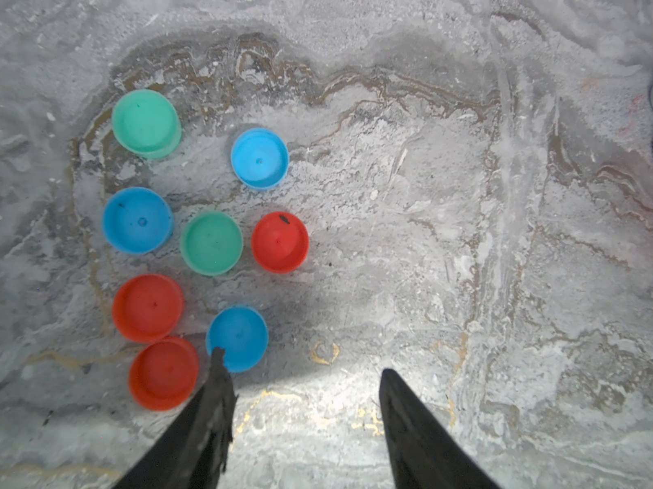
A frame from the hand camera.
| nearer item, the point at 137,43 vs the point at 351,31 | the point at 137,43 |
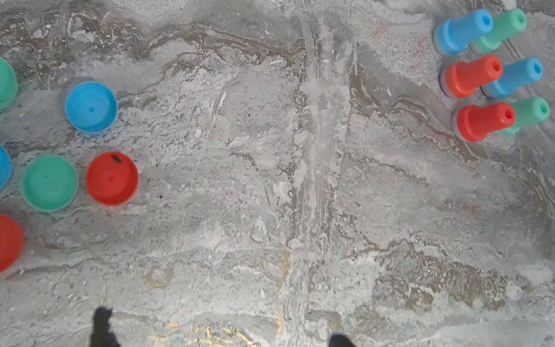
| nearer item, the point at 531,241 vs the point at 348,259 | the point at 348,259 |
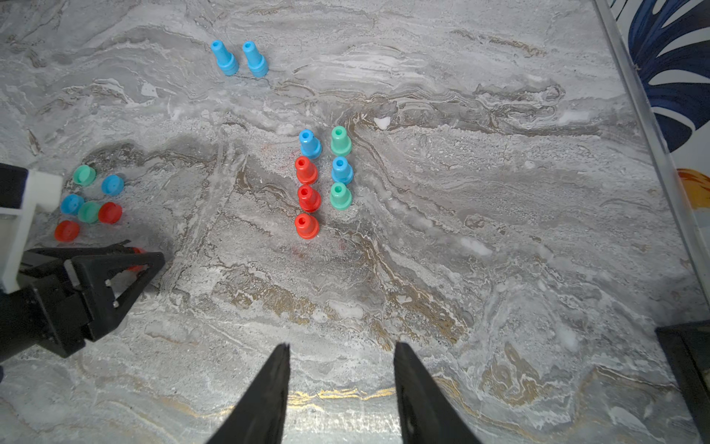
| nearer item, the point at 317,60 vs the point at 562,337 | the point at 562,337 |
